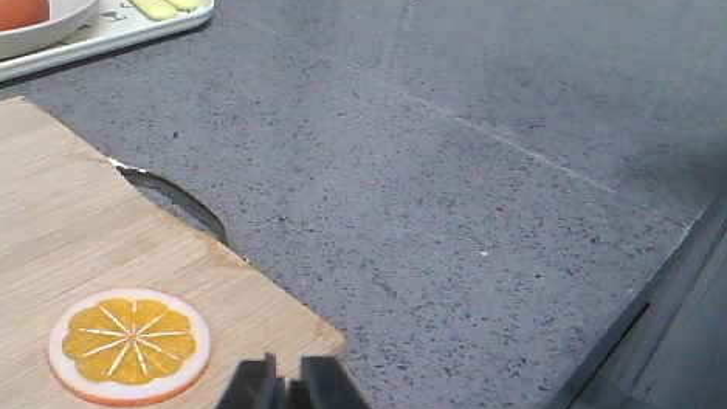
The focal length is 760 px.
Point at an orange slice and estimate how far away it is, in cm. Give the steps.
Pixel: (132, 344)
Edge pixels: (48, 347), (210, 347)
Size in pixels = 210 − 48 = 162 px
Real size ≈ 5.8 cm
Depth = focal length × real size ÷ size in pixels = 760 × 5.8 ÷ 162 = 27.2 cm
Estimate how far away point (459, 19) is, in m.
0.62
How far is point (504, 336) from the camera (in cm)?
33.4
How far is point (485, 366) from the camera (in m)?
0.32
